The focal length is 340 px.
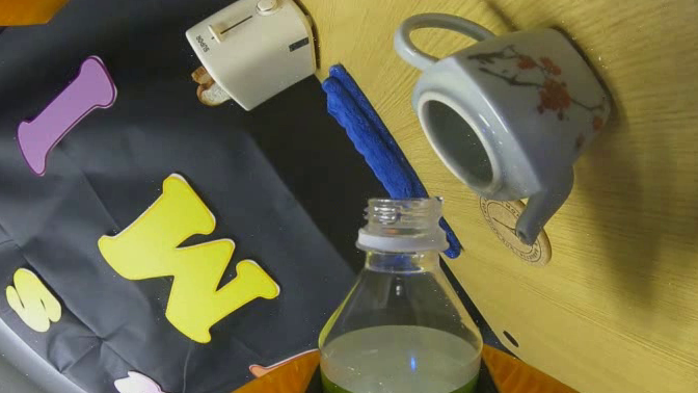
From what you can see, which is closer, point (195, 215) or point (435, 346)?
point (435, 346)

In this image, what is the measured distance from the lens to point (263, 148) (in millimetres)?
598

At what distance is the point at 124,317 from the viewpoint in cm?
61.4

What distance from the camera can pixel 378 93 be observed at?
361 mm

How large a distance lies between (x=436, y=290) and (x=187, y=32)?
18.09 inches

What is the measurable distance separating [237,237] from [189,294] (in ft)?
0.617

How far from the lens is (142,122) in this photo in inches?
22.12

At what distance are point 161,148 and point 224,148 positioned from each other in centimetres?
14.8

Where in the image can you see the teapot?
[509, 115]

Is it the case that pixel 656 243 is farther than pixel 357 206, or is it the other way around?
pixel 357 206

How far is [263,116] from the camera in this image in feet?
1.978

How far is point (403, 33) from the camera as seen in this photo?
0.350 feet

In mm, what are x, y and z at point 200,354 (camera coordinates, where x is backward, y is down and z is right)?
(-645, 405, -363)

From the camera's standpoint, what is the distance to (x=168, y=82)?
0.545 meters

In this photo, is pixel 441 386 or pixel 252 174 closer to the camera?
pixel 441 386

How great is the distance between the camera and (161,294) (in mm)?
615

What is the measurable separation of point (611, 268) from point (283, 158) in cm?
54.6

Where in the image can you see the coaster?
[505,226]

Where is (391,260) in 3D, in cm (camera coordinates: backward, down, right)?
(-10.4, 2.3, 1.3)
